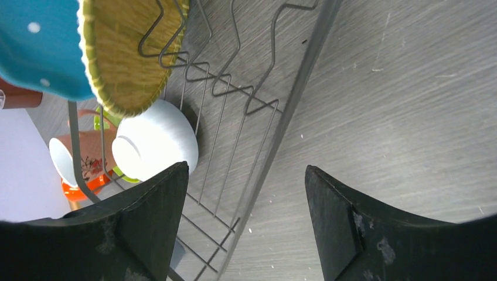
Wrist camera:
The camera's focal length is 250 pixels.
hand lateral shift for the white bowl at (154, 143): 11.0 centimetres to the left
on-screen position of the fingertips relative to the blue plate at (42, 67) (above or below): below
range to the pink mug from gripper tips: 33.6 centimetres
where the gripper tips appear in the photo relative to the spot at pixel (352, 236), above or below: above
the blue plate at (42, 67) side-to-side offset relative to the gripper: 17.5 centimetres to the left
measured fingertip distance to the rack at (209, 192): 25.2 centimetres
